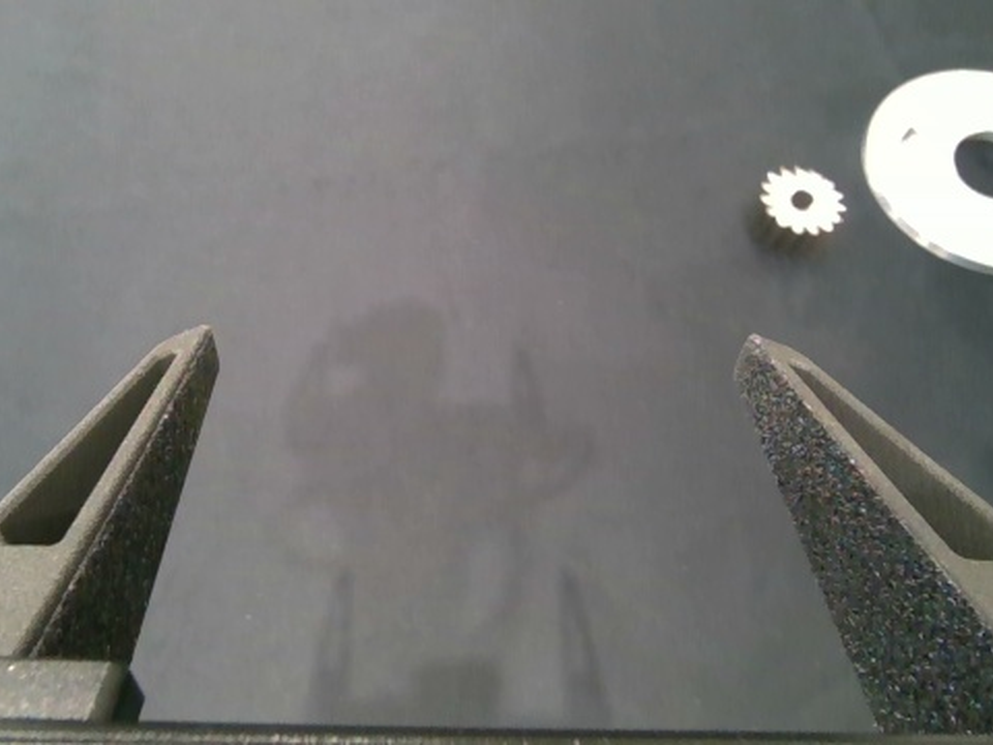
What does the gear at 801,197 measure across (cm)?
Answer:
approx. 4 cm
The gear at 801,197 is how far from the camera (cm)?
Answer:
approx. 37 cm
